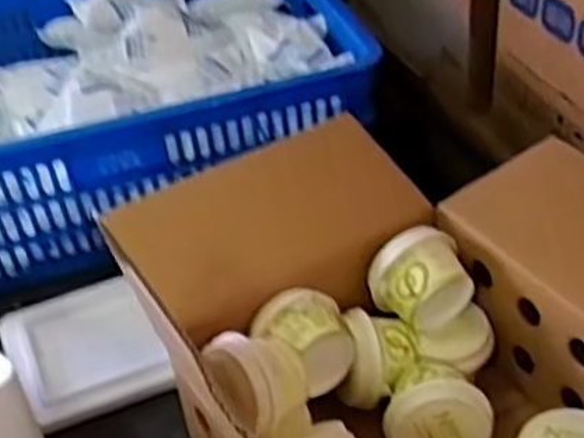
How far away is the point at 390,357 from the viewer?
2.458 ft

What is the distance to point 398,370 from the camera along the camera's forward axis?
2.451ft

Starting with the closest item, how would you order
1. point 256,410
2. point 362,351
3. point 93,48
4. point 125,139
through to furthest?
point 256,410, point 362,351, point 125,139, point 93,48

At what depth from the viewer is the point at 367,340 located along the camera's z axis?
2.434 ft

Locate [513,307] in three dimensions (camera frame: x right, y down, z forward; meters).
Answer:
(0.189, 0.076, 0.747)

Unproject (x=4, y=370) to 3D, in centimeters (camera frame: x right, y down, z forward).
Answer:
(-20.8, 11.0, 63.1)

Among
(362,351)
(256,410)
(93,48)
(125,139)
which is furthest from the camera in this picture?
(93,48)

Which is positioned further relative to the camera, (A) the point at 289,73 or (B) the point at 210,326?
(A) the point at 289,73

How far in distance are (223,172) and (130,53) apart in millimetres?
361

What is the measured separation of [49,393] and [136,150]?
10.44 inches

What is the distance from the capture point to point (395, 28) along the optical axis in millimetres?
1227

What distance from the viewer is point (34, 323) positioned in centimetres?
88.6

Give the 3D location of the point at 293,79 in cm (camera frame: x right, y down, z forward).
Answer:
(0.2, -14.6, 93.9)

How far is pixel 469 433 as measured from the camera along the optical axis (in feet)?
2.290

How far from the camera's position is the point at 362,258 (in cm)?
76.3

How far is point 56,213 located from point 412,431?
0.455m

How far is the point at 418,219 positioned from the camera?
77.3 cm

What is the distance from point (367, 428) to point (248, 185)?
0.770ft

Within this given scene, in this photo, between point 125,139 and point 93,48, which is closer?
point 125,139

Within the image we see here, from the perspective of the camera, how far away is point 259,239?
75.2 centimetres

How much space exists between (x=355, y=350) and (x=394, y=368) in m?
0.041

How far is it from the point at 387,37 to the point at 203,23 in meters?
0.266

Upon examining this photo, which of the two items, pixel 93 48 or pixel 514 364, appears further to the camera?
pixel 93 48
